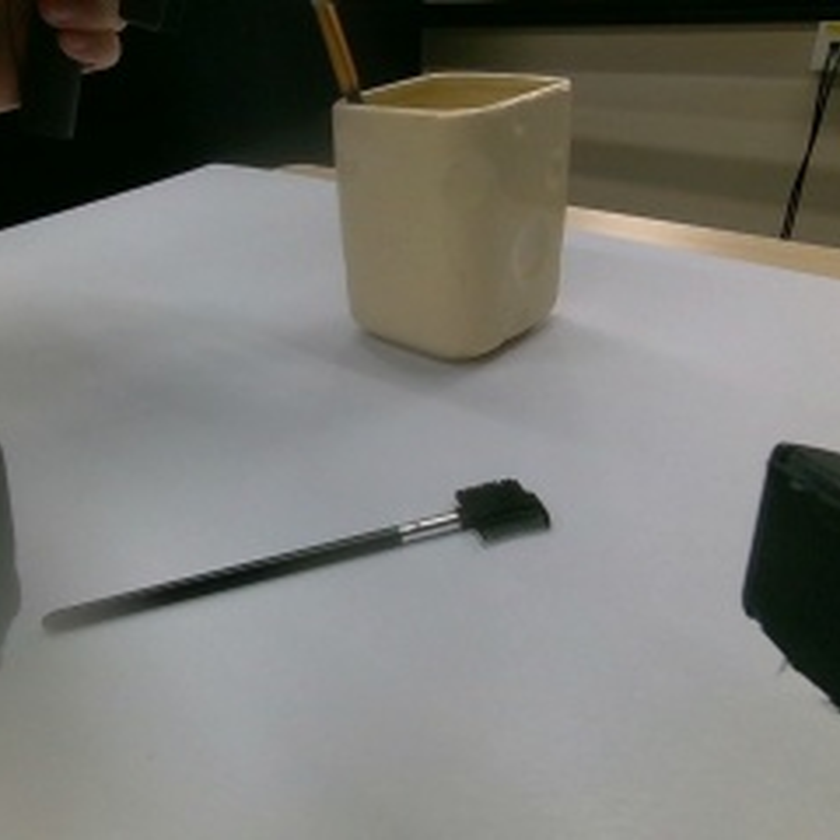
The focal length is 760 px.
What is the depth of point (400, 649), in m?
0.21
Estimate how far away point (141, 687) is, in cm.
21.1
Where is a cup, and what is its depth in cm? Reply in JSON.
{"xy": [453, 138], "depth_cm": 28.9}
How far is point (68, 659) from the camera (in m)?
0.22
